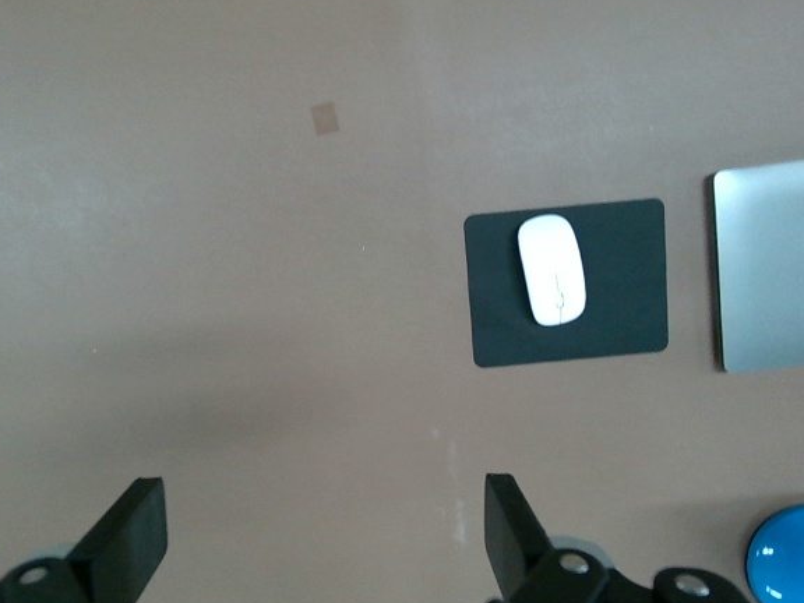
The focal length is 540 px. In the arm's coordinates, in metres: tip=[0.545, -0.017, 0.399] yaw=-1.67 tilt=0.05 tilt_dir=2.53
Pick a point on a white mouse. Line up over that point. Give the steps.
White mouse: pixel (547, 243)
Spot straight below the gripper: (360, 291)
Error right in the image ≈ 0.189 m
Error up in the image ≈ 0.046 m
Image right, in the arm's axes = (cos(yaw), sin(yaw)) = (cos(-1.67), sin(-1.67)) = (-0.099, -0.995)
Image up, in the arm's axes = (-sin(yaw), cos(yaw)) = (0.995, -0.099)
Move = error right × image right + error up × image up = 0.189 × (-0.099, -0.995) + 0.046 × (0.995, -0.099) = (0.027, -0.193) m
Goal = tip + move = (0.545, -0.017) + (0.027, -0.193) = (0.572, -0.210) m
Distance to move = √(0.027² + (-0.193)²) = 0.195 m
Already lined up (within 0.02 m)? 0.195 ≥ 0.02, so no
